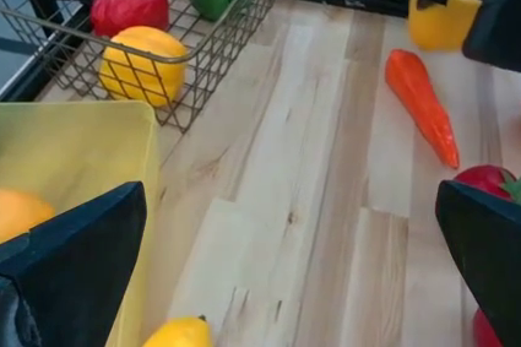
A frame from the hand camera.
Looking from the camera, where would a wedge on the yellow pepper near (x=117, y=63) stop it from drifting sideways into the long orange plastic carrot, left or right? right
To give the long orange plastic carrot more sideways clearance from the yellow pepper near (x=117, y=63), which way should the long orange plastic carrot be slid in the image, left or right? right
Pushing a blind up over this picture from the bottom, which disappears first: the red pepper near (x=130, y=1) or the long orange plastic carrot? the long orange plastic carrot
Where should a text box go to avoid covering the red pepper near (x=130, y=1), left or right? right
